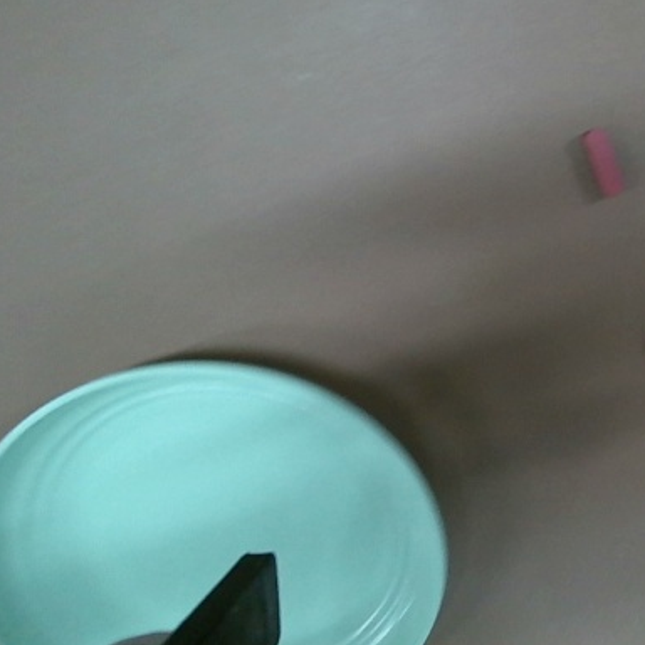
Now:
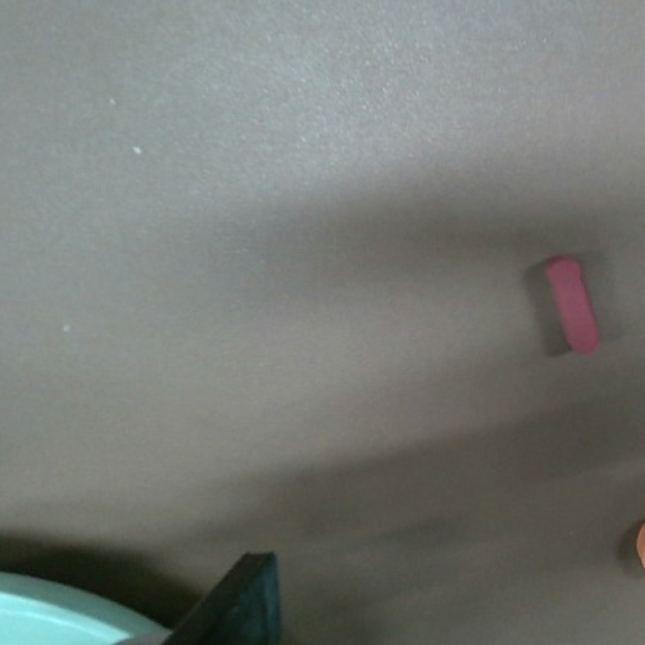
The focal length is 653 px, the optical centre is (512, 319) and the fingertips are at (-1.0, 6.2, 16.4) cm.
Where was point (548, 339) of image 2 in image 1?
[586, 191]
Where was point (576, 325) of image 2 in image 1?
[607, 177]
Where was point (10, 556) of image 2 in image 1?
[250, 359]
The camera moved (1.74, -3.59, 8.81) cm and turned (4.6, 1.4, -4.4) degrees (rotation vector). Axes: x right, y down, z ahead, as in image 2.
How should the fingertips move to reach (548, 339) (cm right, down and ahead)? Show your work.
Match in image 1: (586, 191)
Lens distortion: small
With the camera's turn undone = (586, 191) rotated by (-4.6, -1.4, 4.4) degrees = (577, 250)
Disparity in y = 250 - 339 = -89 px
Pixels from centre = 250 - 319 = -69 px
Depth = (focal length * move down - pixels from centre * move ahead) / disparity = (653 * (-3.59) - (-69) * 8.81) / (-89) = (-2344.27 - (-607.89)) / (-89) = -1736.38 / (-89) = 19.5 cm
Right of the camera = (x - centre x) * depth / focal length = (548 - 512) * 19.5 / 653 = 1.1 cm
Down from the camera = (y - centre y) * depth / focal length = (339 - 319) * 19.5 / 653 = 0.6 cm
From the fingertips = (right, down, depth) - fingertips = (1.1, 0.6, 19.5) - (-1.0, 6.2, 16.4) = (2.1, -5.6, 3.1) cm
Would the fingertips close on that exact spot? no
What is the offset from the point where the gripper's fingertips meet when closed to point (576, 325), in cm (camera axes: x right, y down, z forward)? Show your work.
Match in image 1: (607, 177)
Lens distortion: small
With the camera's turn undone = (607, 177) rotated by (-4.6, -1.4, 4.4) degrees = (598, 238)
Disparity in y = 238 - 325 = -87 px
Pixels from centre = 238 - 319 = -81 px
Depth = (focal length * move down - pixels from centre * move ahead) / disparity = (653 * (-3.59) - (-81) * 8.81) / (-87) = (-2344.27 - (-713.61)) / (-87) = -1630.66 / (-87) = 18.7 cm
Right of the camera = (x - centre x) * depth / focal length = (576 - 512) * 18.7 / 653 = 1.8 cm
Down from the camera = (y - centre y) * depth / focal length = (325 - 319) * 18.7 / 653 = 0.2 cm
From the fingertips = (right, down, depth) - fingertips = (1.8, 0.2, 18.7) - (-1.0, 6.2, 16.4) = (2.8, -6.0, 2.3) cm
Would the fingertips close on that exact spot? no
